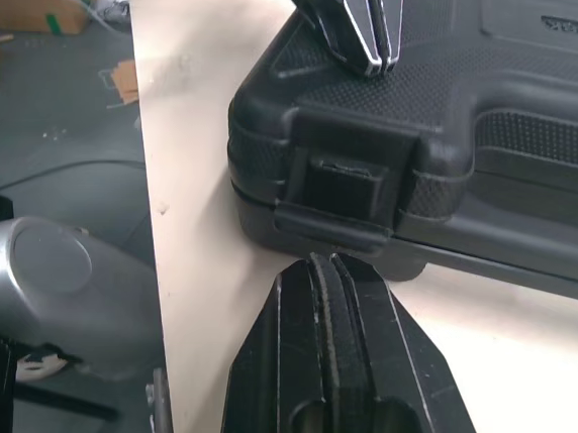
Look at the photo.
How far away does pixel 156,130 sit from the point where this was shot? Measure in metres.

0.191 metres

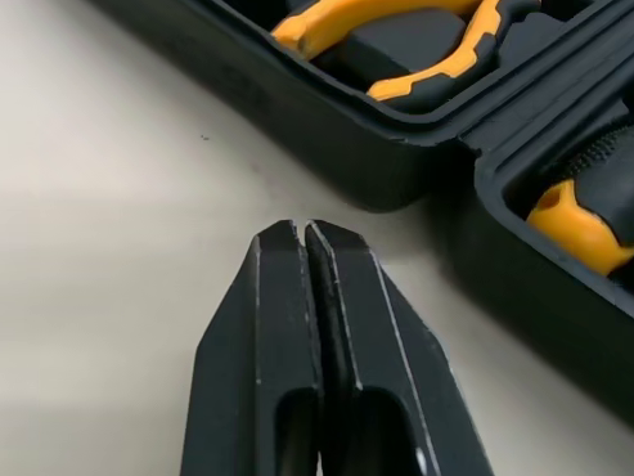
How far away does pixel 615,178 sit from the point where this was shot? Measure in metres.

0.127 metres

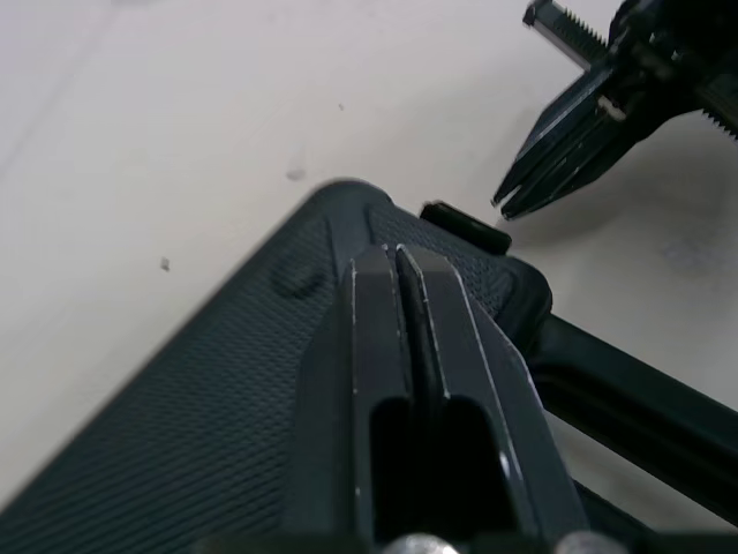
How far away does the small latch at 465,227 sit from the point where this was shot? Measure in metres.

0.137 metres

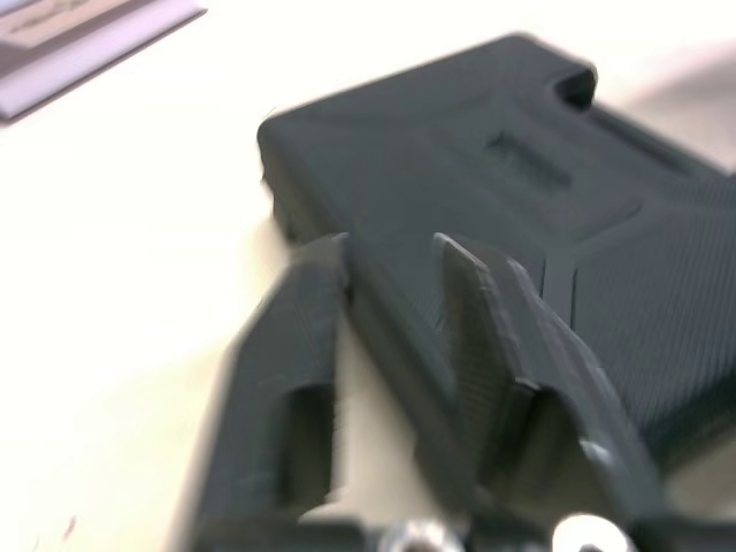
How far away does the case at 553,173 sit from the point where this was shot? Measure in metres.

0.186 metres

